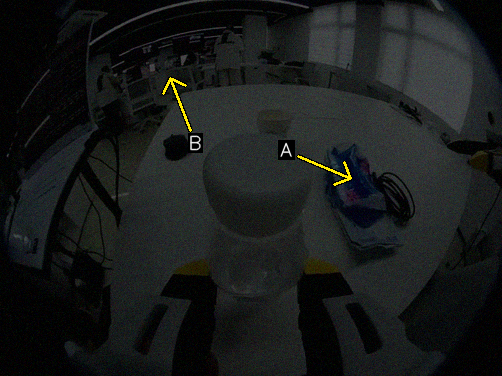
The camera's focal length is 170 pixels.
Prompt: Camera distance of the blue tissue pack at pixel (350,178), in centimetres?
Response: 25.3cm

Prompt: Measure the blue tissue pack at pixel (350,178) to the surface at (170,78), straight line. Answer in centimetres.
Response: 288.5cm

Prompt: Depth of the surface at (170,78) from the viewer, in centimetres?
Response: 197.7cm

